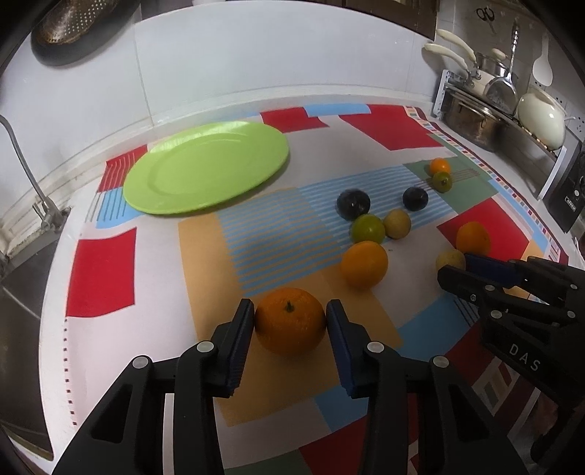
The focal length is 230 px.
(1) How much distance separates the camera from the spot at (421, 295)? (in centimeters)
Solution: 15.1
(2) Which is the more faraway one, the spot at (420, 166) or the spot at (164, 185)?
Solution: spot at (420, 166)
(3) In terms of depth, which comes first from the camera: the spot at (202, 147) or the spot at (477, 255)?
Solution: spot at (477, 255)
(4) Give the depth of the spot at (394, 258) relative to the camera. (in centimeters)
Solution: 17.3
(5) distance camera the spot at (242, 240)
(in centimeters)
Solution: 18.4
